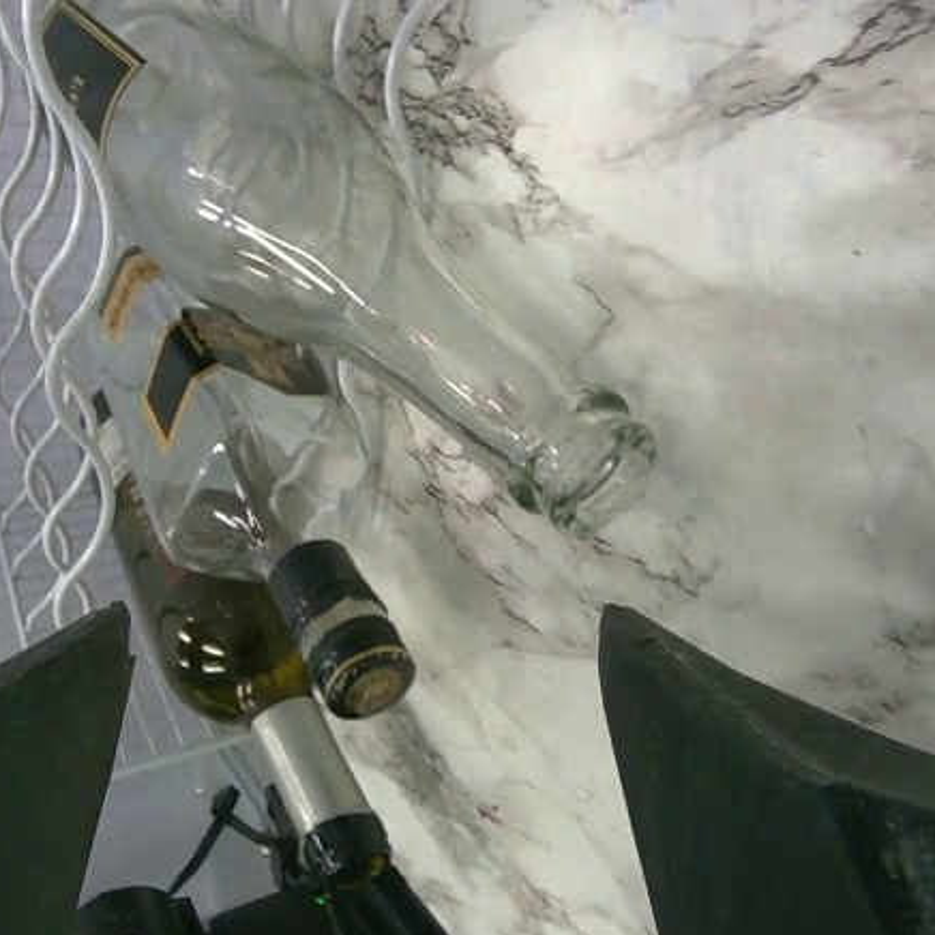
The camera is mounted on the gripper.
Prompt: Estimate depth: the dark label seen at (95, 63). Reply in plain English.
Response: Roughly 27 centimetres.

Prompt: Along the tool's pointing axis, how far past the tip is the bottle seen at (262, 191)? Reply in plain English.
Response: 15 centimetres.

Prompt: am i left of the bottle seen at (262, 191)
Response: No

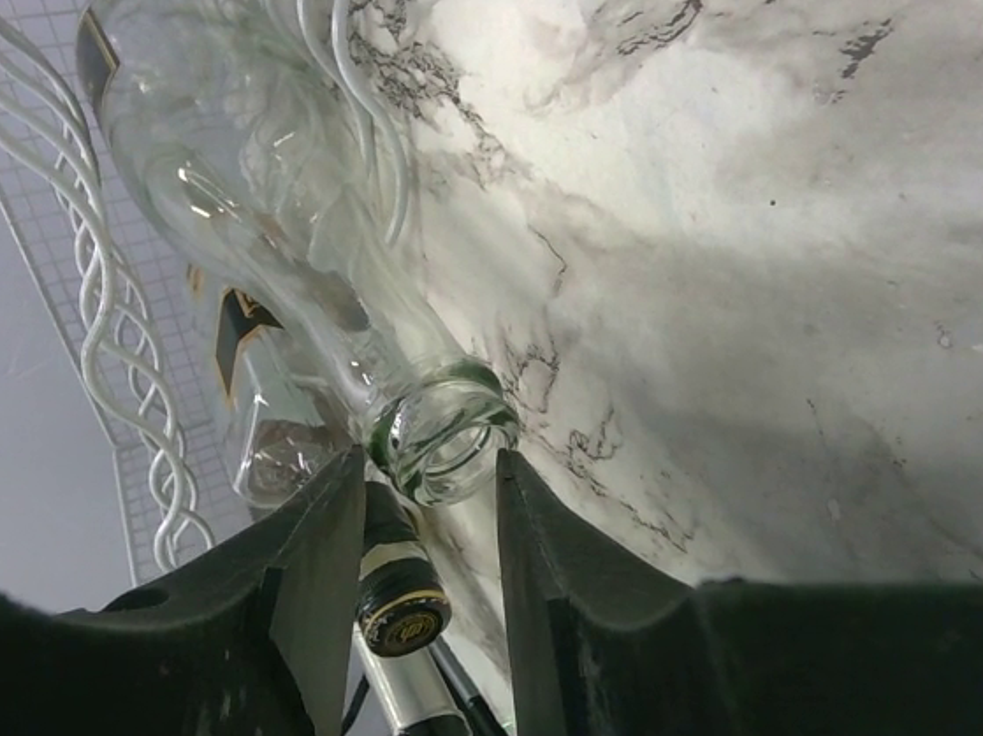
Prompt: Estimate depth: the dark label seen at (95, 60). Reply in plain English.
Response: Roughly 24 centimetres.

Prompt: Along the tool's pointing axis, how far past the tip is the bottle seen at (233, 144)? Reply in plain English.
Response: 11 centimetres.

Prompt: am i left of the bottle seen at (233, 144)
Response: No

